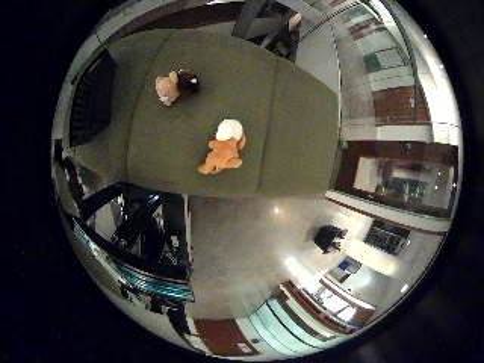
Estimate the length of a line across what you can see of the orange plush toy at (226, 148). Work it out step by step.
Real size ≈ 18.2 cm
Endpoints: (216, 173), (238, 123)
Apparent size = √((238 − 216)² + (173 − 123)²) = 55 px
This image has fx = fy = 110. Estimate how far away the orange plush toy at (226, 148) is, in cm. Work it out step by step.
Distance = focal length × real size ÷ apparent size = 110 × 18.2 ÷ 55 = 36.4 cm
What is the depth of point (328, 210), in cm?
146.9
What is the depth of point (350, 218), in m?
1.50
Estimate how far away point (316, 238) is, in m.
1.40
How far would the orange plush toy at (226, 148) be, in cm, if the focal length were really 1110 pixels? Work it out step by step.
Distance = focal length × real size ÷ apparent size = 1110 × 18.2 ÷ 55 = 367.3 cm
